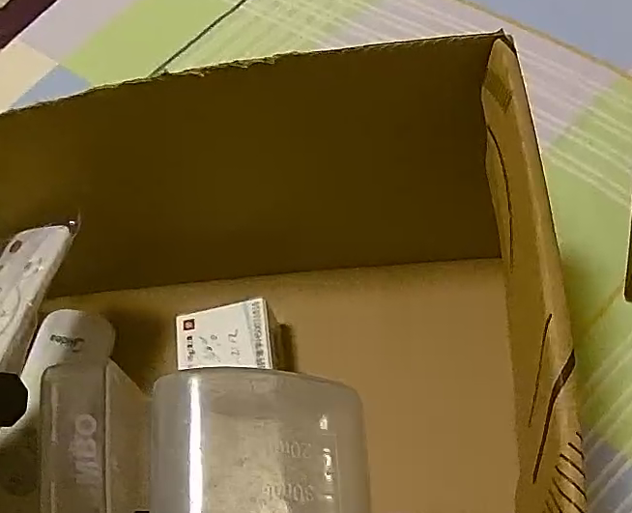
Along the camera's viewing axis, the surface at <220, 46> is 0.422 m out.
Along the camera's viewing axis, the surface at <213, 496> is 0.120 m out.
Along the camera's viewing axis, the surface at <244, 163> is 0.262 m out.
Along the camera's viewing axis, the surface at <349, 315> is 0.311 m out.
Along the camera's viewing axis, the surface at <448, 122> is 0.237 m out.
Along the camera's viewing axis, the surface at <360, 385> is 0.293 m out.
